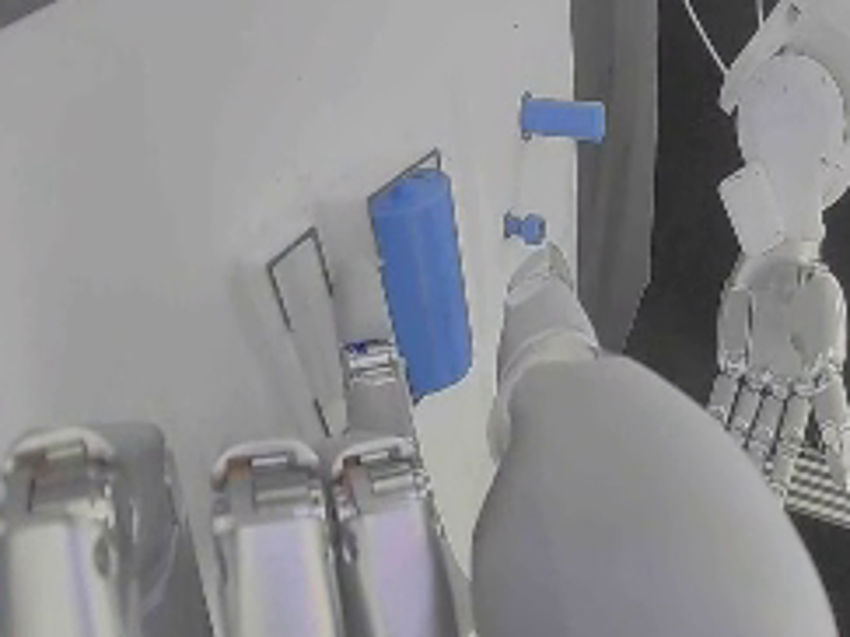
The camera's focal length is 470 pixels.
Input: Hey, how wide's the short blue cylinder @ (418,232)? (Unit: inches)
Output: 1.0 inches
Input: What distance separates the short blue cylinder @ (418,232) from the camera? (Unit: inches)
Output: 5.7 inches
